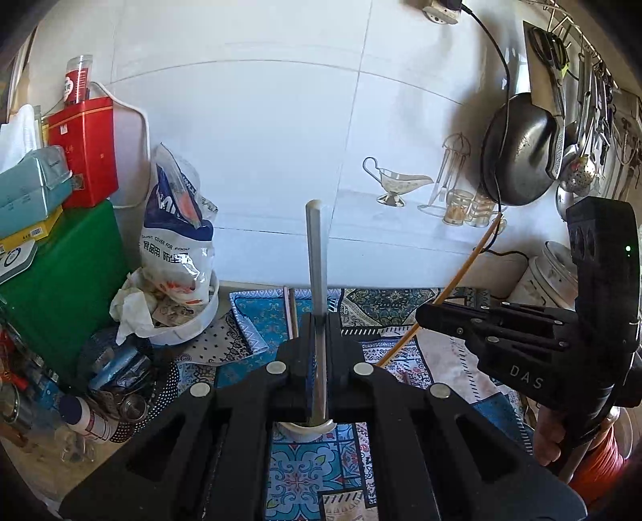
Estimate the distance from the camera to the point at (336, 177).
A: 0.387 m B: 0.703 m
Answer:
A
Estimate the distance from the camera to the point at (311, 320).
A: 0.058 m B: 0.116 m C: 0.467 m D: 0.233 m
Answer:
B
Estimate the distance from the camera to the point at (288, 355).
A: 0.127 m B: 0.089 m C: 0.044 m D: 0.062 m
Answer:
B
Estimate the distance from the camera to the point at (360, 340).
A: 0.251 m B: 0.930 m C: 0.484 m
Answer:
C
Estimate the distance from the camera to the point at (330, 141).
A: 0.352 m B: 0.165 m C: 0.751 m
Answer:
A
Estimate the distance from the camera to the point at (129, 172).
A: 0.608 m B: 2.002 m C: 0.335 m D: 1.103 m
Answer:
C
